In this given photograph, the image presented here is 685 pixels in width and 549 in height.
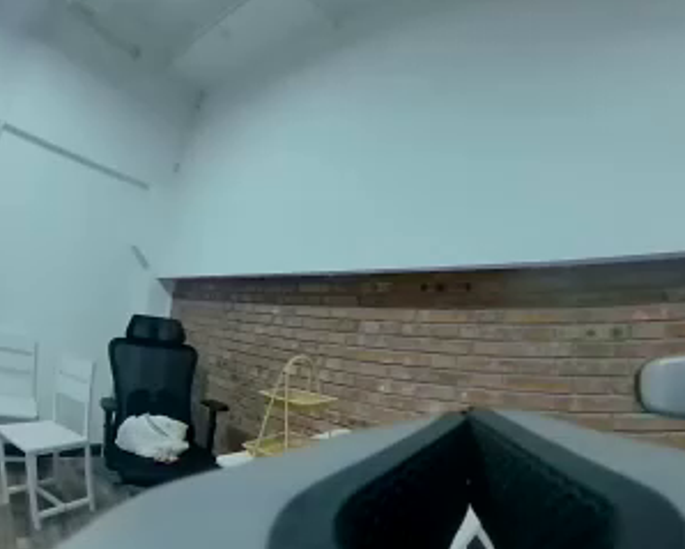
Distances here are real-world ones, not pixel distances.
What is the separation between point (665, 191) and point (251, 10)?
2.707 meters

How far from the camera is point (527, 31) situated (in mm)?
1119

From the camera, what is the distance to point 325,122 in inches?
72.18

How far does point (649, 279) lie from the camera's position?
0.822 meters

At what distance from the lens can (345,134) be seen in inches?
66.73

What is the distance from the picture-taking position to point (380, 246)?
1.402 m

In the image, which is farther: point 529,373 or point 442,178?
point 442,178

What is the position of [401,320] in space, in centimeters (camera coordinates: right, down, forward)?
(23.6, 19.4, 144.2)

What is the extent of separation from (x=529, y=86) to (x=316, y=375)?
62.55 inches

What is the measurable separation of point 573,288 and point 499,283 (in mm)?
272

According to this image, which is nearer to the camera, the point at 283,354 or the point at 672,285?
the point at 672,285

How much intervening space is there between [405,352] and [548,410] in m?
0.597

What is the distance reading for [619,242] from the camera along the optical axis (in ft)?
2.621

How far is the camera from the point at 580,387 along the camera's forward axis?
3.042 ft

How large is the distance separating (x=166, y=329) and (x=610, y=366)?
234.5 cm

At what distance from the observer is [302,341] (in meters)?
1.808

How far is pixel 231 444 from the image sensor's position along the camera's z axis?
2076 millimetres

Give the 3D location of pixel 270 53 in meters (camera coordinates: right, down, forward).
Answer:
(-0.669, -1.711, 2.558)

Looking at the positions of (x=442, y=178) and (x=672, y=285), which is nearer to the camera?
(x=672, y=285)

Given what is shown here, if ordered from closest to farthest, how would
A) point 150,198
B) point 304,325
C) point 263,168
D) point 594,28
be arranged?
point 594,28 < point 304,325 < point 263,168 < point 150,198

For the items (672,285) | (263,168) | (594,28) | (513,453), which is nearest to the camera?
(513,453)

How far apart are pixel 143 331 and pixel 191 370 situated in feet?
1.202

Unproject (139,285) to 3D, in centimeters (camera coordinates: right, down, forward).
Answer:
(-165.3, 11.2, 285.2)
